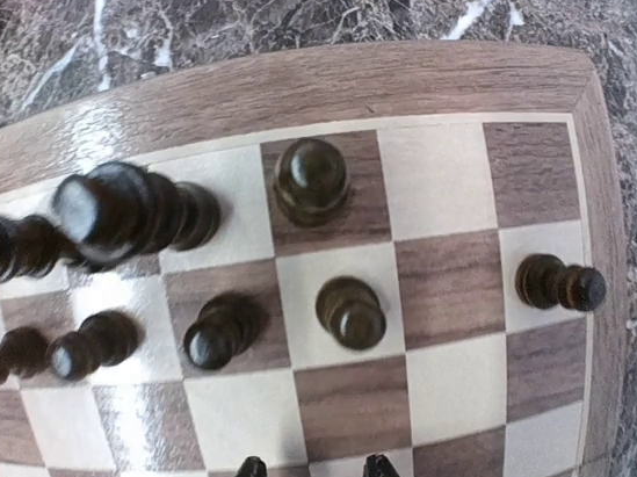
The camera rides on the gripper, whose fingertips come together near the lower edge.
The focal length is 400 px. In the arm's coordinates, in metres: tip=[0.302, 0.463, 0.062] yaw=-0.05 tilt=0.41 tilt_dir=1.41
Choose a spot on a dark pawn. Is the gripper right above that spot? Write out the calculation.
Dark pawn: pixel (548, 283)
Going straight down, the gripper lands at: (313, 452)
Offset right in the image ≈ 0.061 m
Offset up in the image ≈ 0.049 m
Image right, in the arm's axes = (cos(yaw), sin(yaw)) = (cos(-0.05), sin(-0.05)) = (0.999, -0.050)
Image up, in the arm's axes = (-sin(yaw), cos(yaw)) = (0.050, 0.999)
Move = offset right × image right + offset up × image up = 0.061 × (0.999, -0.050) + 0.049 × (0.050, 0.999) = (0.063, 0.046) m
Target = tip + move = (0.302, 0.463) + (0.063, 0.046) = (0.365, 0.509) m
Length of the move = √(0.063² + 0.046²) = 0.078 m
Lined up (within 0.02 m)? 0.078 ≥ 0.02, so no
